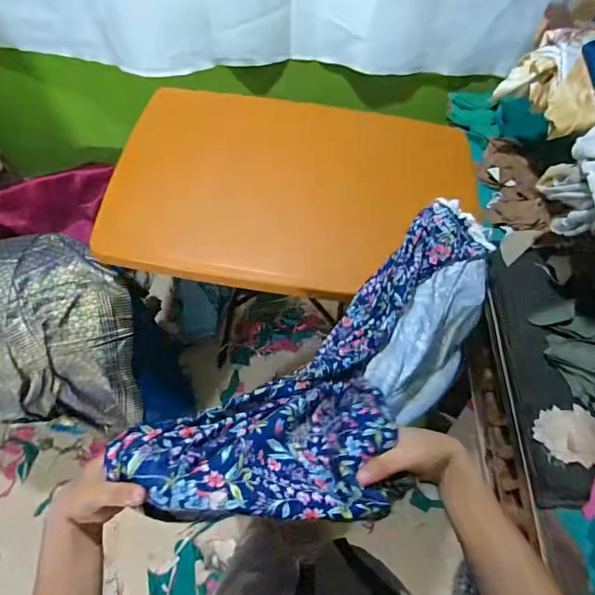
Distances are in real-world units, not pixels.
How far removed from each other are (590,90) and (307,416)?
0.721 m

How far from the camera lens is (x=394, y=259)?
2.252 feet

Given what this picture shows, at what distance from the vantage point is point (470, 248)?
729 mm

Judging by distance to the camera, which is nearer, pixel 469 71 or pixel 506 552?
pixel 506 552

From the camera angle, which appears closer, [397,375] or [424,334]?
[397,375]

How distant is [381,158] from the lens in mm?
835

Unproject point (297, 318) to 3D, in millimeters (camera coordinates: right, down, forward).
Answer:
(1, 76, 1409)

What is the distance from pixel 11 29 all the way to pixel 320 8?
2.869 feet

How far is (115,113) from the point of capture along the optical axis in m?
1.254

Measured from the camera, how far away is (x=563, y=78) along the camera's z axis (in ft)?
2.272

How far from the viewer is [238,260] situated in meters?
0.842

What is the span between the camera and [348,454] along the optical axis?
14.73 inches

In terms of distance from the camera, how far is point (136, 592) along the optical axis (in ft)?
3.531

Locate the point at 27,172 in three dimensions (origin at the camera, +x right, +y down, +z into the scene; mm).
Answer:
(-1096, -509, 1549)

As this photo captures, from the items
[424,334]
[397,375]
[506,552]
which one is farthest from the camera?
[424,334]

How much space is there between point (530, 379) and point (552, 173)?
385 mm

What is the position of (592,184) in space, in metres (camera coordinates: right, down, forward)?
(0.444, -0.170, 0.575)

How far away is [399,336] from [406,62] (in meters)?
0.816

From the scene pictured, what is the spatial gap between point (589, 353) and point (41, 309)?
3.567 ft

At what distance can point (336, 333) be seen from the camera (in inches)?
25.38

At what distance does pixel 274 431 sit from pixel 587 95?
2.479 ft

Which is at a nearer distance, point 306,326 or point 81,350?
point 81,350

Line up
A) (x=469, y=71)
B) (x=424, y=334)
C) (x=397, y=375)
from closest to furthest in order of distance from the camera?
(x=397, y=375) → (x=424, y=334) → (x=469, y=71)
